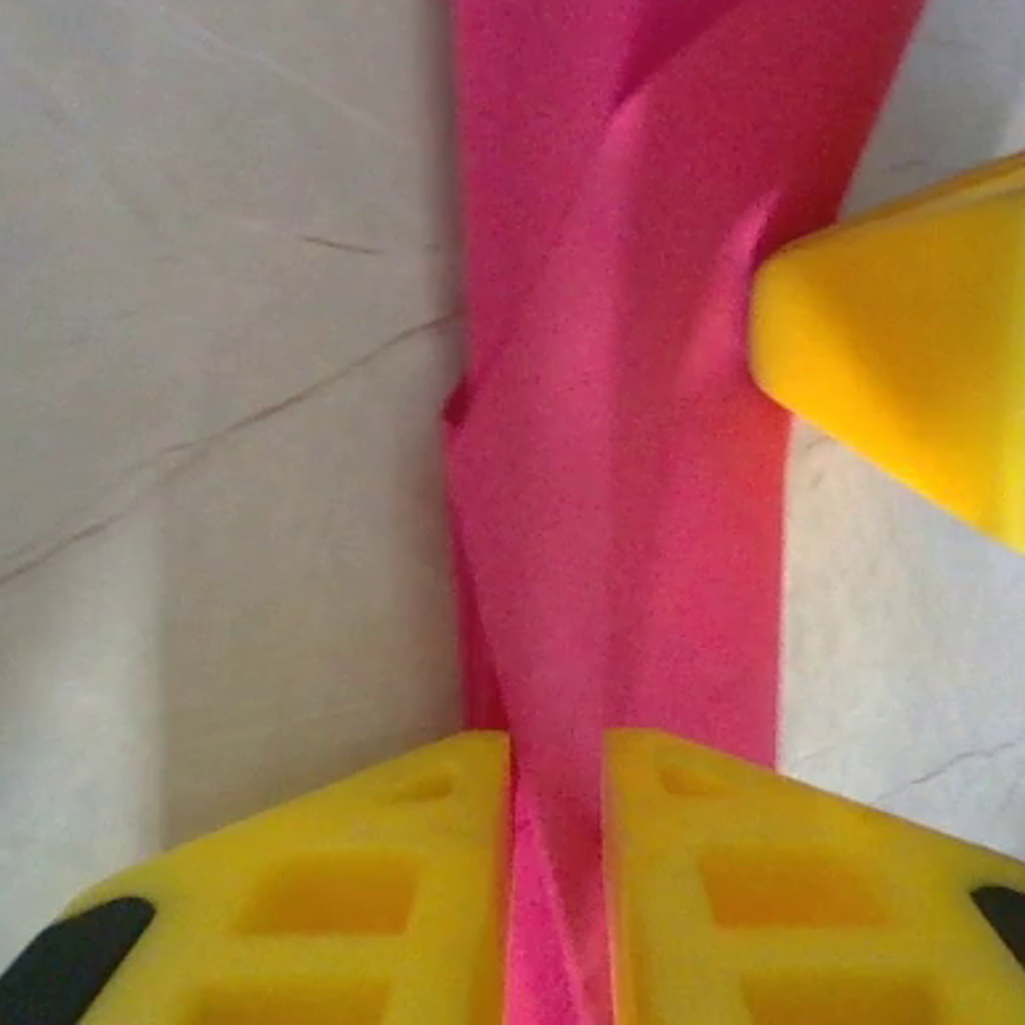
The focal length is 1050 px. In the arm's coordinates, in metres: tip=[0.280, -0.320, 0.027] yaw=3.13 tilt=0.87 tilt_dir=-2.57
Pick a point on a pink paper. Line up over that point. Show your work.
Pink paper: pixel (689, 1)
Going straight down, the gripper lands at: (527, 774)
Error right in the picture ≈ 0.019 m
Error up in the picture ≈ 0.074 m
Picture right, in the arm's axes = (cos(yaw), sin(yaw)) = (cos(3.13), sin(3.13)) = (-1.000, 0.012)
Picture up, in the arm's axes = (-sin(yaw), cos(yaw)) = (-0.012, -1.000)
Move = error right · picture right + error up · picture up = 0.019 · (-1.000, 0.012) + 0.074 · (-0.012, -1.000) = (-0.020, -0.074) m
Target = tip + move = (0.280, -0.320) + (-0.020, -0.074) = (0.260, -0.394) m
Distance to move = √((-0.020)² + (-0.074)²) = 0.077 m
Already lined up (within 0.02 m)? 0.077 ≥ 0.02, so no
